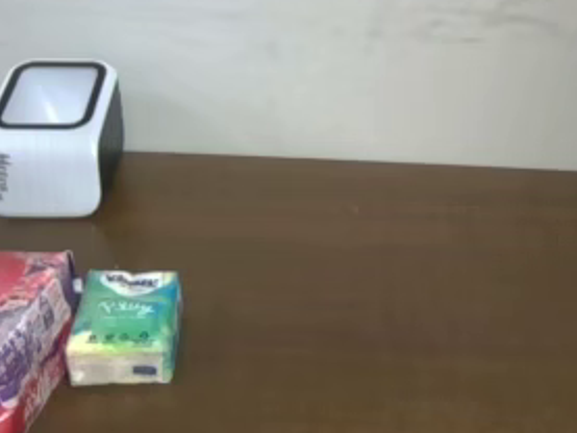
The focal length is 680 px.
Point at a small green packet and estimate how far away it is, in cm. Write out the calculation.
Pixel: (123, 329)
Opposite edges: (73, 327), (178, 327)
Apparent span = 178 - 73 = 105 px
Actual span ~ 5.2 cm
Distance = focal length * actual span / apparent span = 680 * 5.2 / 105 = 33.7 cm
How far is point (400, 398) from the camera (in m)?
0.359
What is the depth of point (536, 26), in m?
0.578
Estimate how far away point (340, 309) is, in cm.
42.8
